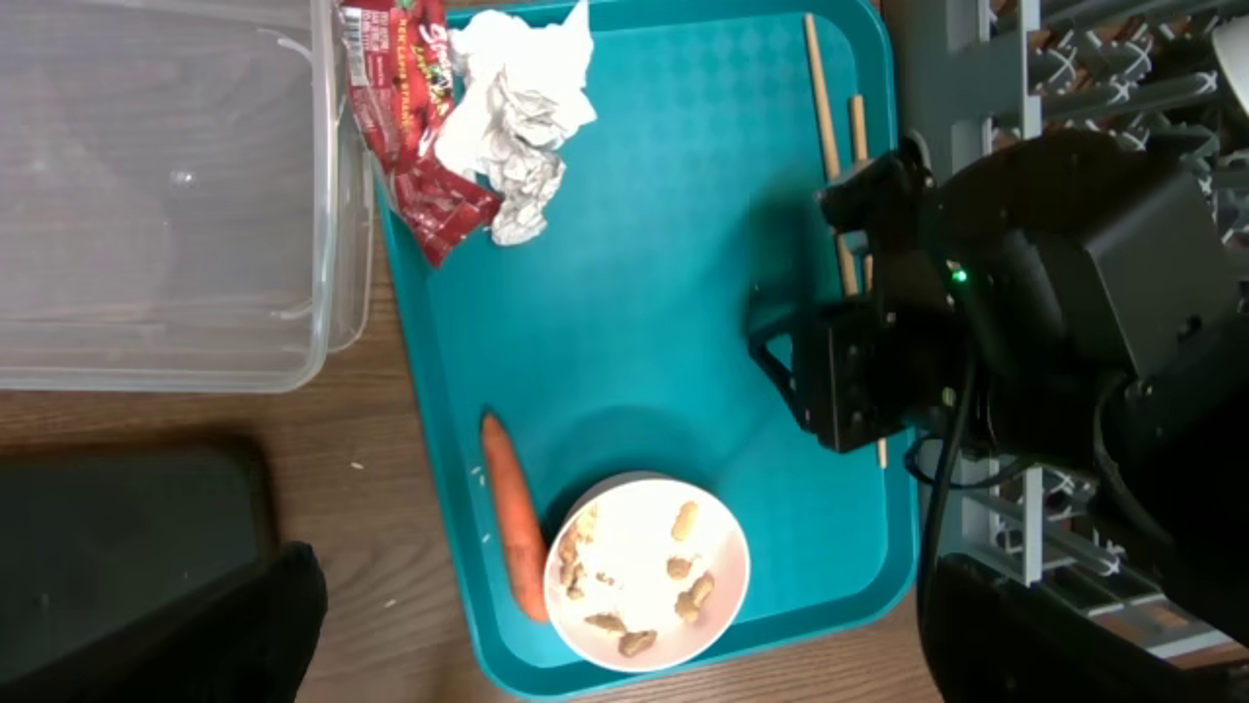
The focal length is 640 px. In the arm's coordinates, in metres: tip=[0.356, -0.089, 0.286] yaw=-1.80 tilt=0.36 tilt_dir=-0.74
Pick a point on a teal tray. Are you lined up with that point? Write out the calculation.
Teal tray: pixel (574, 329)
Where the gripper would land: (535, 338)
Offset right in the image ≈ 0.023 m
Offset up in the image ≈ 0.006 m
Image right, in the arm's axes = (cos(yaw), sin(yaw)) = (cos(-1.80), sin(-1.80)) = (-0.227, -0.974)
Image up, in the arm's axes = (-sin(yaw), cos(yaw)) = (0.974, -0.227)
Move = offset right · image right + offset up · image up = 0.023 · (-0.227, -0.974) + 0.006 · (0.974, -0.227) = (0.001, -0.024) m
Goal = tip + move = (0.356, -0.089) + (0.001, -0.024) = (0.357, -0.113) m
Length of the move = √(0.001² + (-0.024)²) = 0.024 m
Lined up (within 0.02 m)? 0.024 ≥ 0.02, so no
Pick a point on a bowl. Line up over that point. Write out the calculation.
Bowl: pixel (639, 498)
Where the gripper would land: (535, 338)
Offset right in the image ≈ 0.062 m
Offset up in the image ≈ -0.098 m
Image right, in the arm's axes = (cos(yaw), sin(yaw)) = (cos(-1.80), sin(-1.80)) = (-0.227, -0.974)
Image up, in the arm's axes = (-sin(yaw), cos(yaw)) = (0.974, -0.227)
Move = offset right · image right + offset up · image up = 0.062 · (-0.227, -0.974) + (-0.098) · (0.974, -0.227) = (-0.110, -0.038) m
Goal = tip + move = (0.356, -0.089) + (-0.110, -0.038) = (0.246, -0.127) m
Length of the move = √((-0.110)² + (-0.038)²) = 0.116 m
Lined up already (within 0.02 m)? 0.116 ≥ 0.02, so no
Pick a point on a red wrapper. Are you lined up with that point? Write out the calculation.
Red wrapper: pixel (443, 206)
Where the gripper would land: (535, 338)
Offset right in the image ≈ -0.048 m
Offset up in the image ≈ 0.074 m
Image right, in the arm's axes = (cos(yaw), sin(yaw)) = (cos(-1.80), sin(-1.80)) = (-0.227, -0.974)
Image up, in the arm's axes = (-sin(yaw), cos(yaw)) = (0.974, -0.227)
Move = offset right · image right + offset up · image up = -0.048 · (-0.227, -0.974) + 0.074 · (0.974, -0.227) = (0.083, 0.030) m
Goal = tip + move = (0.356, -0.089) + (0.083, 0.030) = (0.439, -0.059) m
Length of the move = √(0.083² + 0.030²) = 0.088 m
Lined up (within 0.02 m)? 0.088 ≥ 0.02, so no
